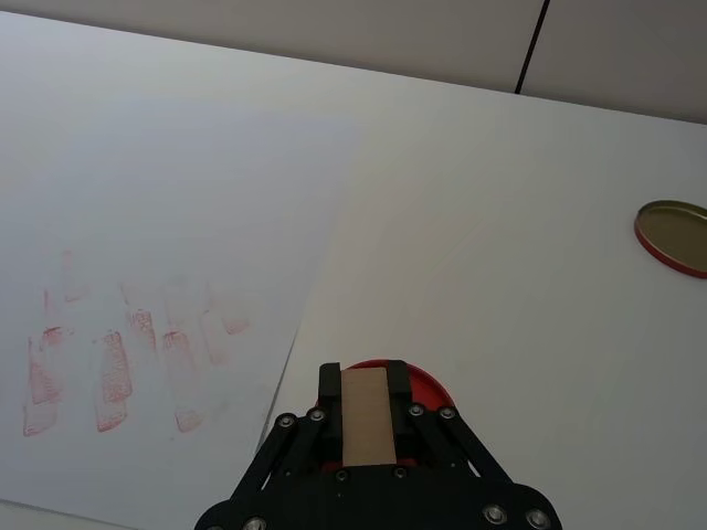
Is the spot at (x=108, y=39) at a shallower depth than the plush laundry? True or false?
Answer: not found
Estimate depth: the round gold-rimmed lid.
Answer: 290 millimeters
